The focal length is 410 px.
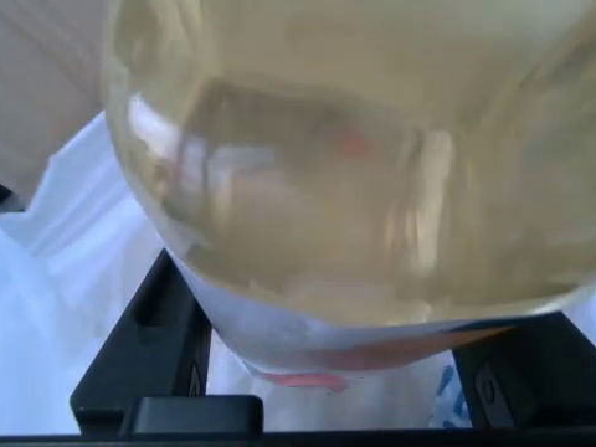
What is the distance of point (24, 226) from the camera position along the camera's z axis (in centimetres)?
17.7

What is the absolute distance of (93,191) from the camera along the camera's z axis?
0.631ft

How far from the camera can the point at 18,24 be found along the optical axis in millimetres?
362

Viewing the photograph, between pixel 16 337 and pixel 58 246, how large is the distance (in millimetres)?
43

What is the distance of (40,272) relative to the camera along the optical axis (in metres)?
0.18

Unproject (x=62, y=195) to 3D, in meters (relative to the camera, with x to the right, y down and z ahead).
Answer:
(-0.110, -0.013, 0.185)

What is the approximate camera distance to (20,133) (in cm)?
41.0

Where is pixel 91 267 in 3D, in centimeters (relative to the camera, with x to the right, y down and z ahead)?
(-10.2, 2.2, 19.7)

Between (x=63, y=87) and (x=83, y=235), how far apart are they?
0.965 feet

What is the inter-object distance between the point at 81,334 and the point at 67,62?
0.33m

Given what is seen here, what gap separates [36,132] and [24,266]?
309mm

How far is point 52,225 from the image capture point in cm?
18.5

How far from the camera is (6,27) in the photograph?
1.176 feet

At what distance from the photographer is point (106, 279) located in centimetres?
20.5

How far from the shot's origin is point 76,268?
0.19 m

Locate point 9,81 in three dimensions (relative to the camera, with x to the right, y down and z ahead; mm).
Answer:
(-279, -138, 381)

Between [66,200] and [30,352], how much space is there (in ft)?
0.23
